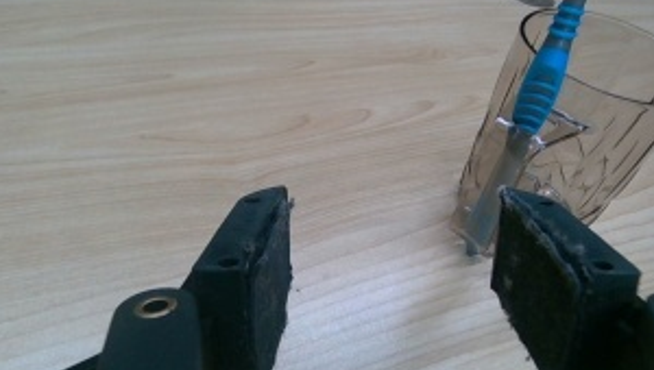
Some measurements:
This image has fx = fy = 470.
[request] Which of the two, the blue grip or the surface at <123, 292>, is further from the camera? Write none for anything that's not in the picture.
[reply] The surface at <123, 292>
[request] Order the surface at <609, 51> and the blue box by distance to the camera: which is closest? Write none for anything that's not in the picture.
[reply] none
